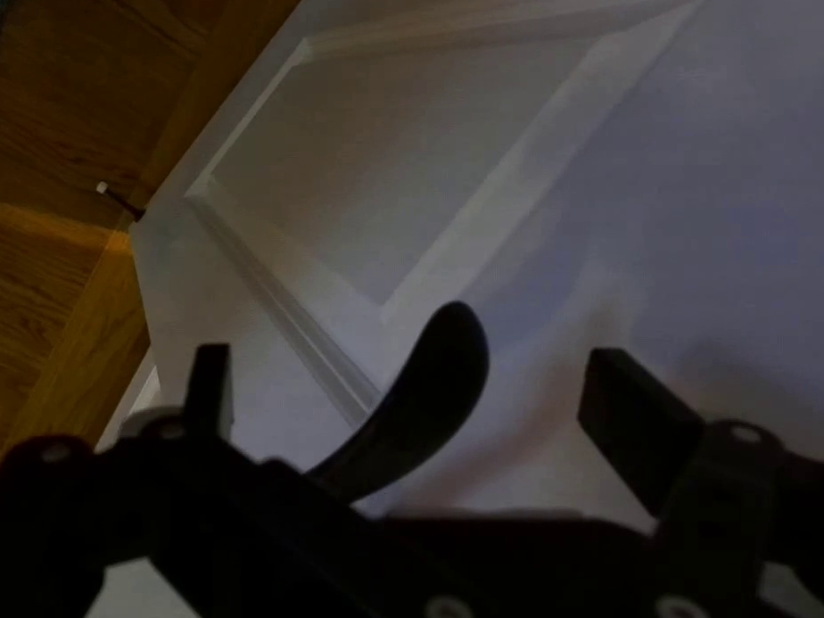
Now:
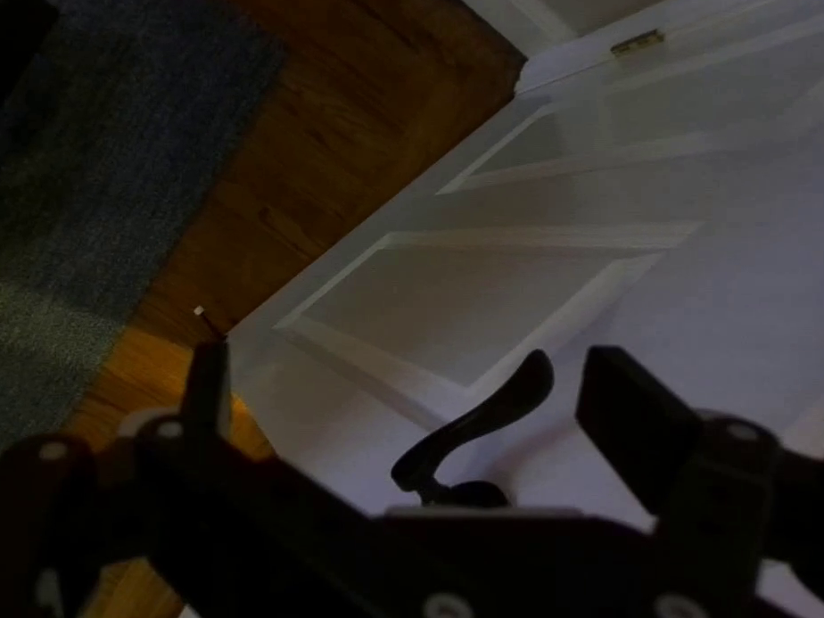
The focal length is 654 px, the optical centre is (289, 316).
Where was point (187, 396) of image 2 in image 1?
on the gripper
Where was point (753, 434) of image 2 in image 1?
on the gripper
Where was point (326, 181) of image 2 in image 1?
out of view
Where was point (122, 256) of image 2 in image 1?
out of view
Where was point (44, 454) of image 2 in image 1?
on the gripper
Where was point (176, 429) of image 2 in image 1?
on the gripper
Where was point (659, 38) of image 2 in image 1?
out of view
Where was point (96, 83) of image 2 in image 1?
out of view
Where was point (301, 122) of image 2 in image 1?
out of view
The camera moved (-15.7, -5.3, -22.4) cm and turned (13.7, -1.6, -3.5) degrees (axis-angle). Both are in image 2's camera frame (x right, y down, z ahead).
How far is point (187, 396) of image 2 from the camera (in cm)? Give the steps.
Match in image 1: it moves with the camera, so can't triangulate
Depth ≈ 13.0 cm
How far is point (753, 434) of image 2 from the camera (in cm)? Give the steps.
Match in image 1: it moves with the camera, so can't triangulate
Depth ≈ 11.6 cm
